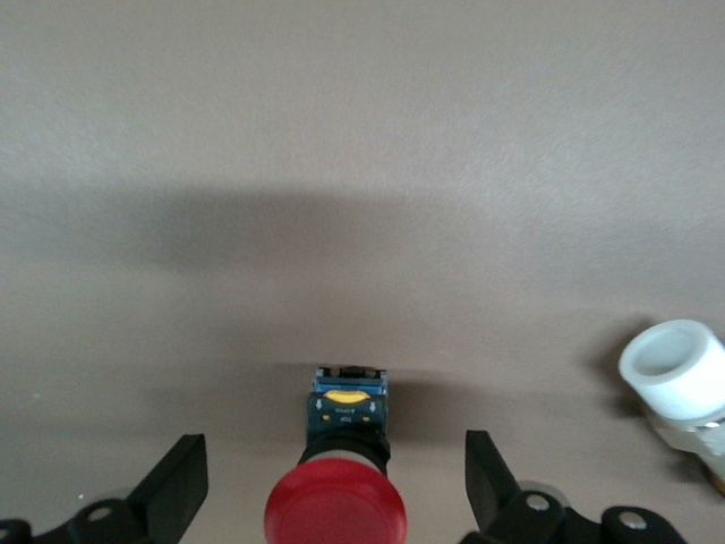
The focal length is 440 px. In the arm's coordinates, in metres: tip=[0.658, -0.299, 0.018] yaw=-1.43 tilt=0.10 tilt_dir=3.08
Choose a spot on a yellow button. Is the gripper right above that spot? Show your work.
Yellow button: pixel (343, 397)
Where the gripper would land: (343, 407)
Error right in the image ≈ 0.003 m
Error up in the image ≈ 0.020 m
Image right, in the arm's axes = (cos(yaw), sin(yaw)) = (cos(-1.43), sin(-1.43)) = (0.140, -0.990)
Image up, in the arm's axes = (-sin(yaw), cos(yaw)) = (0.990, 0.140)
Move = error right × image right + error up × image up = 0.003 × (0.140, -0.990) + 0.020 × (0.990, 0.140) = (0.020, 0.000) m
New position = tip + move = (0.658, -0.299) + (0.020, 0.000) = (0.678, -0.299) m
Length of the move = √(0.020² + 0.000²) = 0.02000 m
Lined up (within 0.02 m)? 0.02000 ≥ 0.02, so no
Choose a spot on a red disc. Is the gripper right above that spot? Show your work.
Red disc: pixel (331, 501)
Where the gripper would land: (343, 407)
Error right in the image ≈ 0.003 m
Error up in the image ≈ 0.013 m (as if seen from straight overhead; perspective puts the point's pixel below the landing spot)
Image right, in the arm's axes = (cos(yaw), sin(yaw)) = (cos(-1.43), sin(-1.43)) = (0.140, -0.990)
Image up, in the arm's axes = (-sin(yaw), cos(yaw)) = (0.990, 0.140)
Move = error right × image right + error up × image up = 0.003 × (0.140, -0.990) + 0.013 × (0.990, 0.140) = (0.013, -0.001) m
New position = tip + move = (0.658, -0.299) + (0.013, -0.001) = (0.671, -0.300) m
Length of the move = √(0.013² + (-0.001)²) = 0.013 m
Lined up (within 0.02 m)? 0.013 < 0.02, so yes
